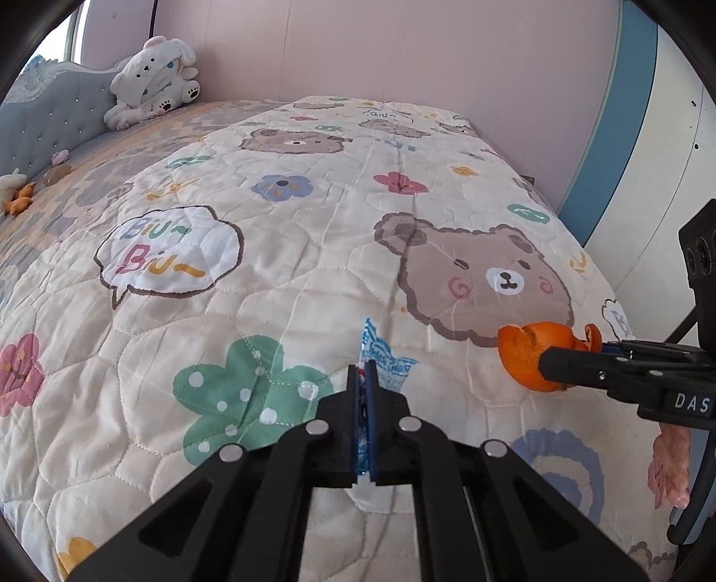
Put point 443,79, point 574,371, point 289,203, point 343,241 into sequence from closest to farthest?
point 574,371 < point 343,241 < point 289,203 < point 443,79

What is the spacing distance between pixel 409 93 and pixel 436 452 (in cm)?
157.9

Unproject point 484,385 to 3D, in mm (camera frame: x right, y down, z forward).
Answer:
(85, 54, 166)

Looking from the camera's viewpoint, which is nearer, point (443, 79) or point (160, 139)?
point (160, 139)

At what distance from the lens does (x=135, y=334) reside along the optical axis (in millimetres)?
148

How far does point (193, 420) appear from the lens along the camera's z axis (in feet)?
0.40

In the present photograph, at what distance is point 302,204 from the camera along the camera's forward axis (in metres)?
0.29

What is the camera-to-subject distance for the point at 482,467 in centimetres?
6.0

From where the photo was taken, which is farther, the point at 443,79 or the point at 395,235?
the point at 443,79

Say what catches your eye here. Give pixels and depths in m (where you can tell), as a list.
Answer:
- white plush toy [152, 83]
- quilted bed cover [278, 278]: 0.209 m
- blue-and-white candy wrapper [389, 361]: 0.135 m
- pink wall [402, 45]
- peel [521, 354]: 0.142 m

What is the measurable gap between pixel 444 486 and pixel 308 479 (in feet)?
0.12

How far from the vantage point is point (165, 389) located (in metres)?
0.13

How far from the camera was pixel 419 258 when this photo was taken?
24.7 cm

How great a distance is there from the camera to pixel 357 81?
1117 mm

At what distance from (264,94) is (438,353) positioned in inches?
69.38

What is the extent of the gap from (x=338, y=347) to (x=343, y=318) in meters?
0.02

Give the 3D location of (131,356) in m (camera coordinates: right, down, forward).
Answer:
(-0.154, 0.035, 0.137)

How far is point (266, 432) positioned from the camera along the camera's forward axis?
12.9 cm
